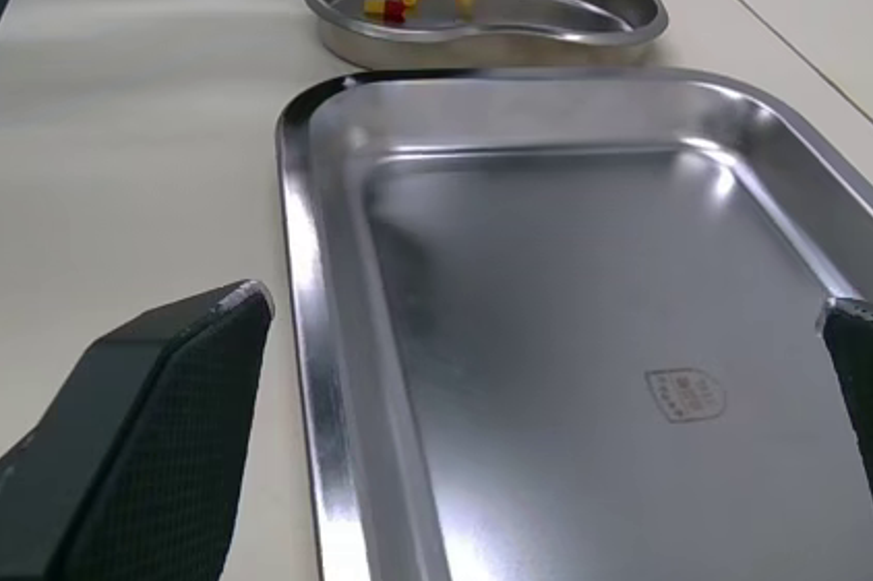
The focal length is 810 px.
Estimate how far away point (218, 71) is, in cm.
34.8
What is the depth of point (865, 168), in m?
0.351
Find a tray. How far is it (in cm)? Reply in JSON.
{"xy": [551, 7], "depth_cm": 43.3}
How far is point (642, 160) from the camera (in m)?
0.332
